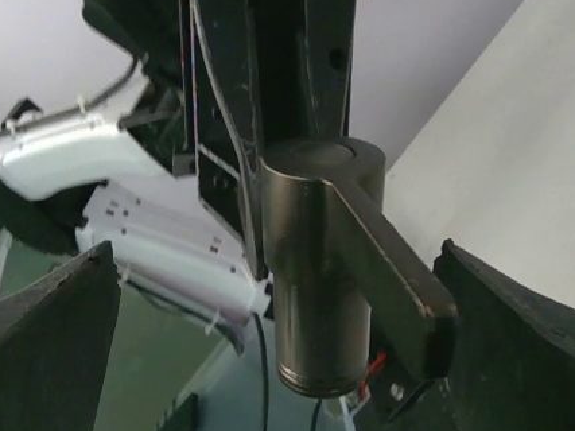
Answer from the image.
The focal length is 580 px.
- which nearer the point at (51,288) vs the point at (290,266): point at (51,288)
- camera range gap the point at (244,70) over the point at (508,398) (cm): 10.7
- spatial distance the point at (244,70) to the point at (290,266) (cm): 9.5
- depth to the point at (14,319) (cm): 9.3
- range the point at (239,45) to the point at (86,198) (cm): 37.6
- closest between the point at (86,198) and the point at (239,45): point at (239,45)
